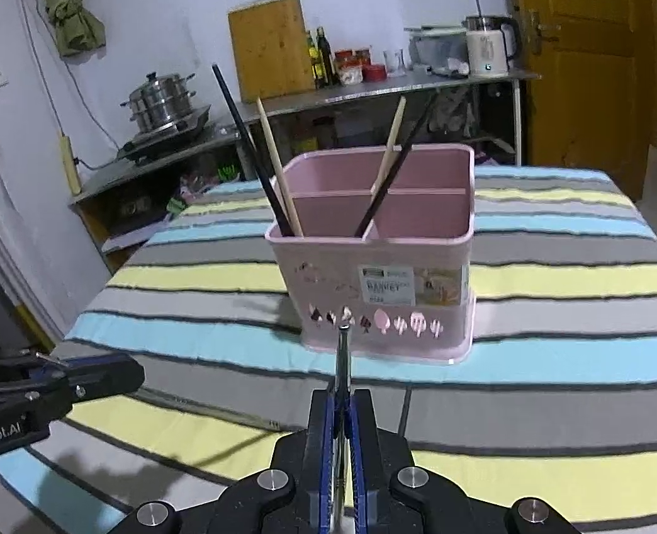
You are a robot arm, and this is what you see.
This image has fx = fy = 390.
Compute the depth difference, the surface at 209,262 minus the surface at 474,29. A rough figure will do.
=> -65 centimeters
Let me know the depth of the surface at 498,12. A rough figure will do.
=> 141 centimeters
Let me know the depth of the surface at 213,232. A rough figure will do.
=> 55 centimeters
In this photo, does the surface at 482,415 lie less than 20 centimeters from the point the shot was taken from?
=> Nope
